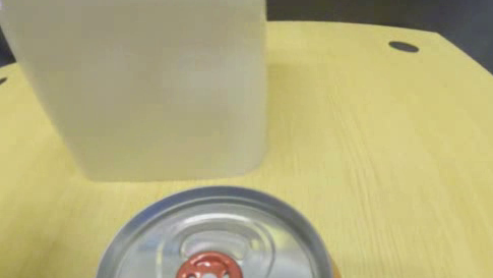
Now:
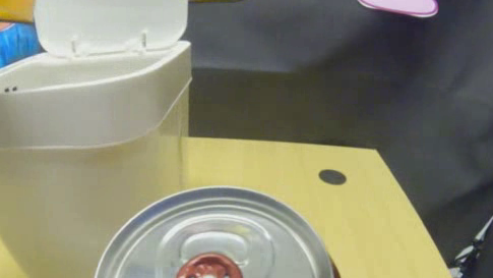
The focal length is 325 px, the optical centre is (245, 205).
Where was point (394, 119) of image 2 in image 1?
[453, 3]
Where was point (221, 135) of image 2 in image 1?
[276, 16]
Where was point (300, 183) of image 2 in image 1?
[375, 53]
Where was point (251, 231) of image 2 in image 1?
moved
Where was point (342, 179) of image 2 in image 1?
[416, 53]
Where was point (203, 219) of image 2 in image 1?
moved
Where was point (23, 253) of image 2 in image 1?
[62, 89]
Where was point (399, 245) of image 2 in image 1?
out of view
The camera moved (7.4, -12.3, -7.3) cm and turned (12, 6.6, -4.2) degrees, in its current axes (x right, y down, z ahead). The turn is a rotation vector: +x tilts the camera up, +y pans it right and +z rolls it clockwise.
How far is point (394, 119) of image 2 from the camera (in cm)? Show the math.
Match in image 1: (453, 3)
Lens distortion: too large to triangulate
Depth ≈ 64.1 cm
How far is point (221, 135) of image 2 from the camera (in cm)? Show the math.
Match in image 1: (276, 16)
Lens distortion: too large to triangulate
Depth ≈ 72.2 cm
